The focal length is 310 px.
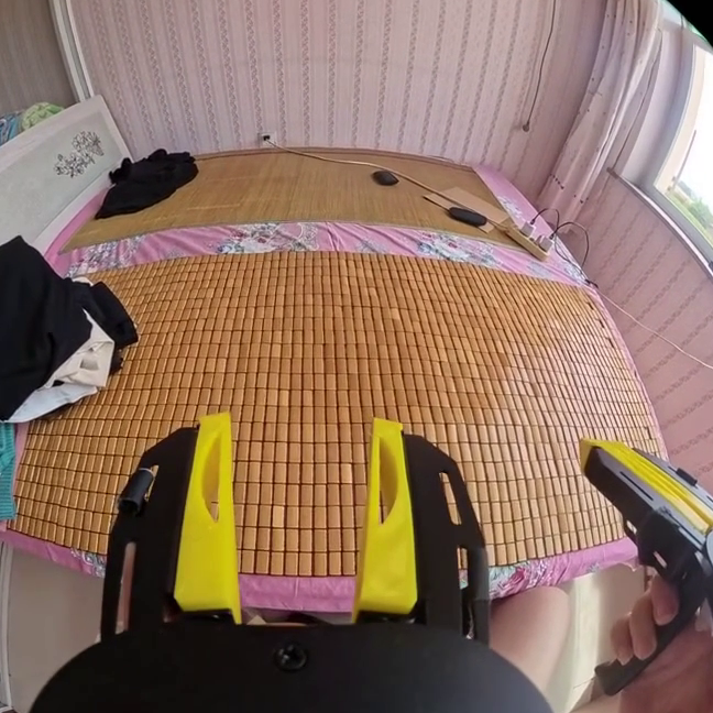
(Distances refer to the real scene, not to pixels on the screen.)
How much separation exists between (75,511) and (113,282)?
2.631 ft

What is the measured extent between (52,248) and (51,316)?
111.6cm

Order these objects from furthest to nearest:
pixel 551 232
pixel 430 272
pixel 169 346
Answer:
pixel 551 232
pixel 430 272
pixel 169 346

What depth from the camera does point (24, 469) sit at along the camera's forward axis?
45.5 centimetres

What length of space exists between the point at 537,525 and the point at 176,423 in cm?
85.8

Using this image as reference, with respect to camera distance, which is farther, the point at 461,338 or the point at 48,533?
the point at 461,338

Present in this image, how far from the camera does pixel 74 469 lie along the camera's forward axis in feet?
1.619

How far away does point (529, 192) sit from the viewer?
2.024 meters

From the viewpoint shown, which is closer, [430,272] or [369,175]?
[430,272]

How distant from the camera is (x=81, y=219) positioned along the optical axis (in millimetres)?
1135

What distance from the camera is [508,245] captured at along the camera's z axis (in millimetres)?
1276

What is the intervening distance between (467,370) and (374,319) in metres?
0.283

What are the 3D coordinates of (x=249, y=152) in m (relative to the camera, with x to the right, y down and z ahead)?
(-0.602, -1.313, 1.680)

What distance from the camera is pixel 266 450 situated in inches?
23.89

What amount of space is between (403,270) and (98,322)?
906mm

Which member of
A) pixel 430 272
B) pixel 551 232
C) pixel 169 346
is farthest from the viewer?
pixel 551 232

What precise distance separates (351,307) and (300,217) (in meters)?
0.547

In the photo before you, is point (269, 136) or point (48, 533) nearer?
point (48, 533)

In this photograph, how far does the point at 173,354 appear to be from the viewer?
72.1cm

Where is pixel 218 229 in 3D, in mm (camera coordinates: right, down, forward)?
(-513, -516, 1098)

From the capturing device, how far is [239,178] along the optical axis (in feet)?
4.639

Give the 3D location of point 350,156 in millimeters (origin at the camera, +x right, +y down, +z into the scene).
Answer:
(7, -1193, 1686)

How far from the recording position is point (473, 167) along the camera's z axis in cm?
187.3
